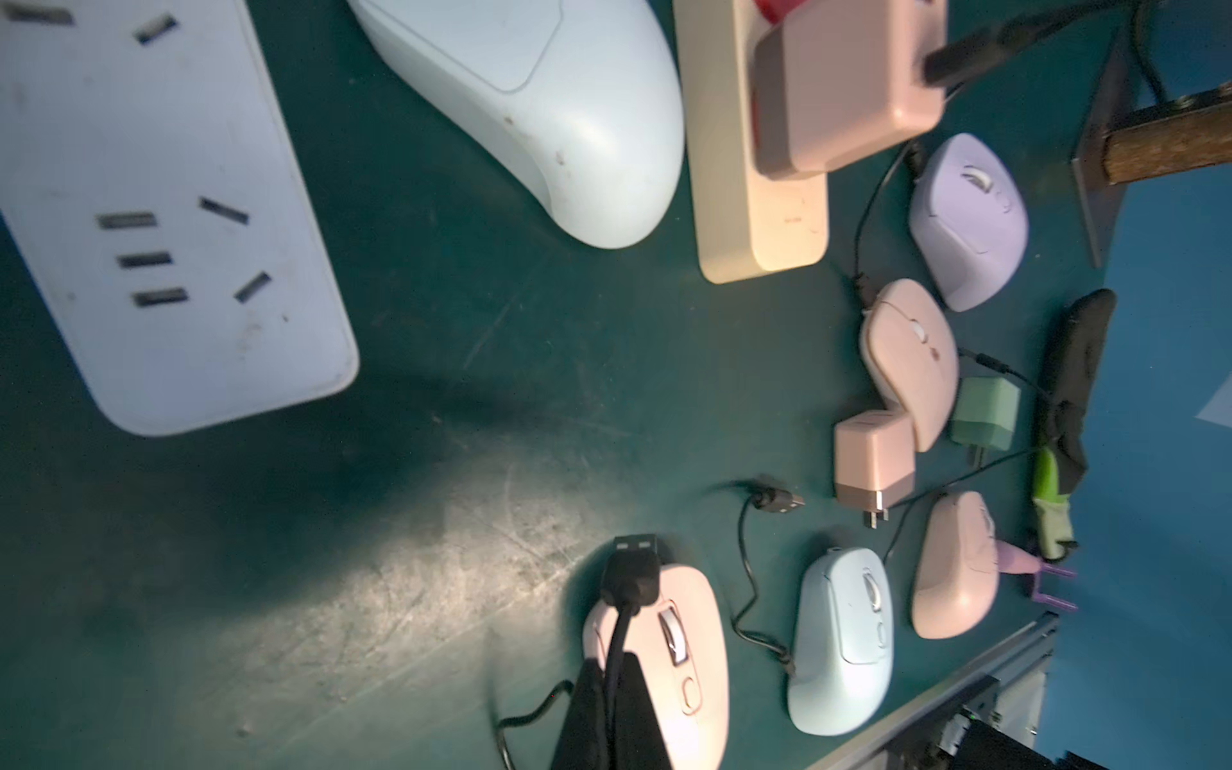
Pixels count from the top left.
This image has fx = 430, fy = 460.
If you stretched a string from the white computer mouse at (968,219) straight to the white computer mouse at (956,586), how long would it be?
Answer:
223 mm
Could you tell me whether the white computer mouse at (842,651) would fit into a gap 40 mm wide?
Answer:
no
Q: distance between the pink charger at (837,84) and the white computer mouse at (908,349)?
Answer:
159 mm
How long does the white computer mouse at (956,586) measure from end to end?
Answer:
99 mm
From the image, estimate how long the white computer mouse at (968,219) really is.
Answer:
90 mm
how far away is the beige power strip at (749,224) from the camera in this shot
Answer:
150 mm
